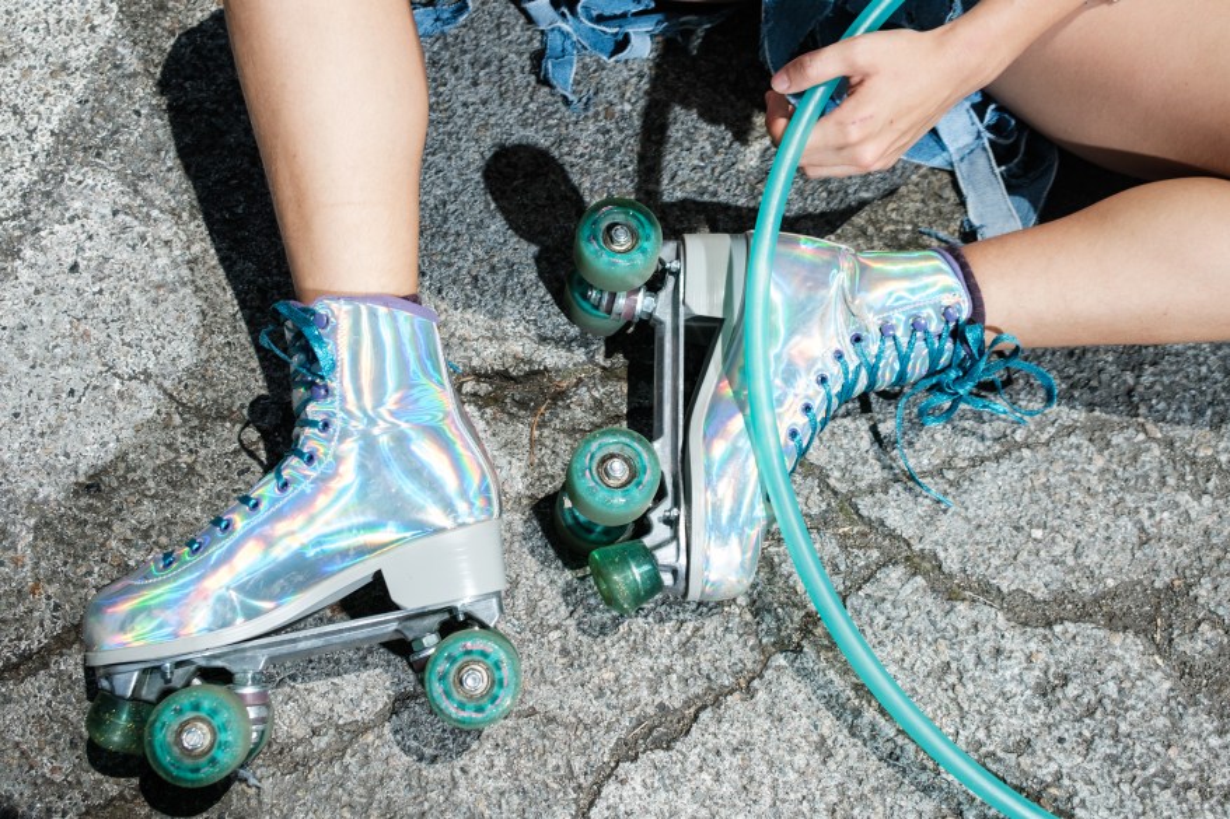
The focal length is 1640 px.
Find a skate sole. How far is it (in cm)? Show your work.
Pixel: (405, 583)
Opposite edges: (90, 667), (502, 549)
Apparent size = sqrt((502 - 90)^2 + (667 - 549)^2) = 429 px
True size ≈ 25.4 cm
Depth = focal length * true size / apparent size = 1640 * 25.4 / 429 = 97.1 cm
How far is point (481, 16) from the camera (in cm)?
117.4
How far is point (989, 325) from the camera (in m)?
1.045
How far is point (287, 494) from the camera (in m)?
0.962
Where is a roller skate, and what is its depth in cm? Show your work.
Pixel: (317, 555)
Opposite edges: (149, 760), (455, 395)
Apparent size = sqrt((455 - 149)^2 + (760 - 395)^2) = 476 px
True size ≈ 28.1 cm
Depth = focal length * true size / apparent size = 1640 * 28.1 / 476 = 96.8 cm
